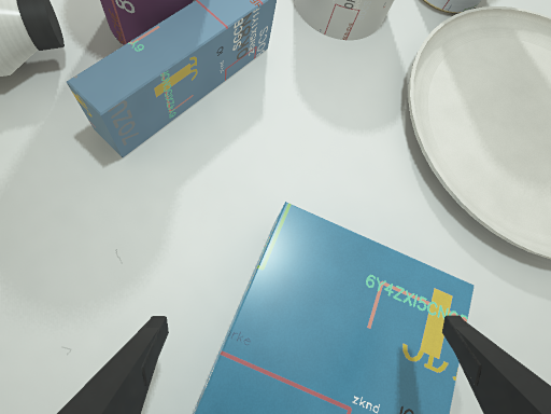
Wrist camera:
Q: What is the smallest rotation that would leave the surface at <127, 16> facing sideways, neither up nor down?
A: 0°
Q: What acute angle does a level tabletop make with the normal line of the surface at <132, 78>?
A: 90°
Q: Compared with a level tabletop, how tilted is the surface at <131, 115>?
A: 90°
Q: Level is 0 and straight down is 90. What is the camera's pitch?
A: 69°
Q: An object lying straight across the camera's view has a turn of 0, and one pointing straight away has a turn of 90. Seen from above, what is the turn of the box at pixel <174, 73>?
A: 47°
